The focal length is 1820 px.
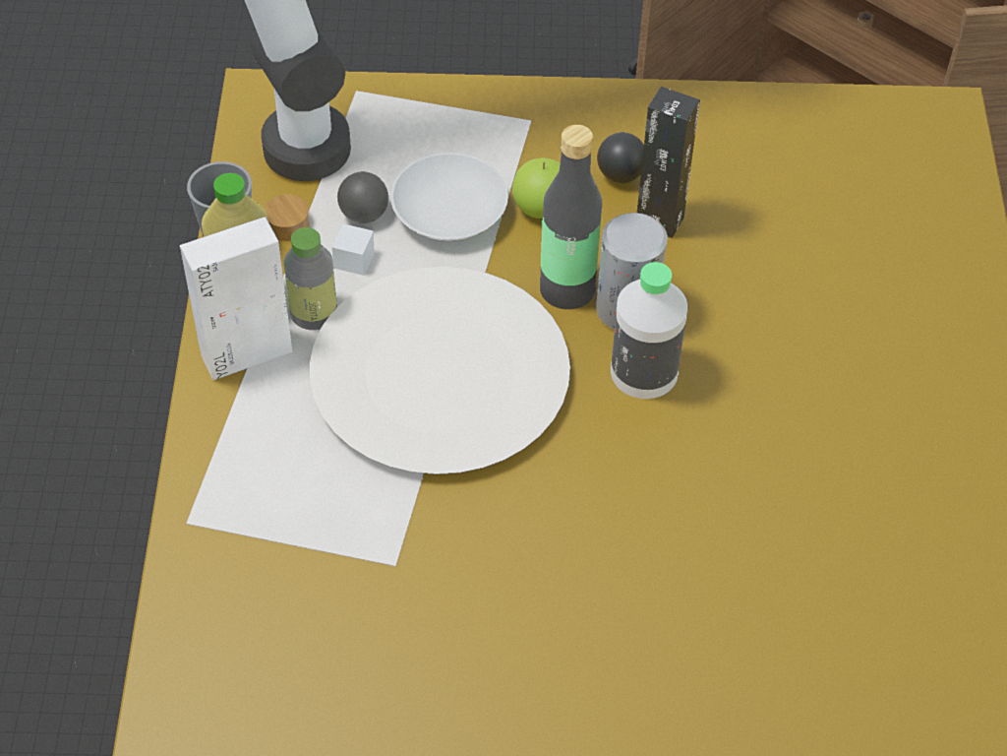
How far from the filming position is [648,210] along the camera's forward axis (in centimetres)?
198.4

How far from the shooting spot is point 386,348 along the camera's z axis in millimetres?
1896

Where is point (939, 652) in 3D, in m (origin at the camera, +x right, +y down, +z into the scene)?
(0.407, 0.256, 1.695)

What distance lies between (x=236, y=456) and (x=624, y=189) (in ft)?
1.80

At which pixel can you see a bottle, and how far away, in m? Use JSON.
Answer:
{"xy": [310, 280], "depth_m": 1.850}

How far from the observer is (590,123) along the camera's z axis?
2108mm

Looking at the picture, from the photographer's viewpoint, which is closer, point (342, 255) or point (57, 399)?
point (342, 255)

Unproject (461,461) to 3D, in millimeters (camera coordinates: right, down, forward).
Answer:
(-41, 82, 1800)

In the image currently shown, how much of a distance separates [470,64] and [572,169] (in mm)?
1719

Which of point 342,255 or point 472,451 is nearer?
point 472,451

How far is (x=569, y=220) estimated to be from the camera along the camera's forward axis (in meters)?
1.83

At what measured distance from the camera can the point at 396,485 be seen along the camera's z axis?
1.80 meters

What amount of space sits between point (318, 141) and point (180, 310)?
1123 mm

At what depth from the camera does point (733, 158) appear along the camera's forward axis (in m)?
2.08

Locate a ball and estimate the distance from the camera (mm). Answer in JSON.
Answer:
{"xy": [621, 157], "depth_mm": 2008}

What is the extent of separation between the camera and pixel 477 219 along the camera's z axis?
200.8 cm

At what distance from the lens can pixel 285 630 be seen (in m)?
1.70

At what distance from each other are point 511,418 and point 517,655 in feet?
0.86
